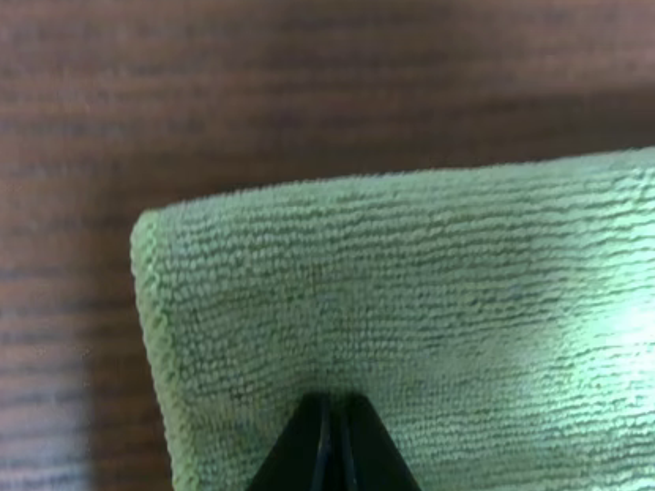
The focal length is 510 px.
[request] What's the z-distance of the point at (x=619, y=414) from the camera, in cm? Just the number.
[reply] 10.0
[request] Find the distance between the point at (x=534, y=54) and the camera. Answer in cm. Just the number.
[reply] 10.8
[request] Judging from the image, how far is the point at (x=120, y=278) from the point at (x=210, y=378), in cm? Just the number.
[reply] 2.7
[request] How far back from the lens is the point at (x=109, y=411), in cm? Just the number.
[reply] 9.8
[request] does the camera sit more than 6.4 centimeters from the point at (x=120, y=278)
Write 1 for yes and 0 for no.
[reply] 1
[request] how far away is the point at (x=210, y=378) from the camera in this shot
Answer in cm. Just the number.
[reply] 8.9
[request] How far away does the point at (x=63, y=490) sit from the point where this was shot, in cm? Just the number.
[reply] 9.7
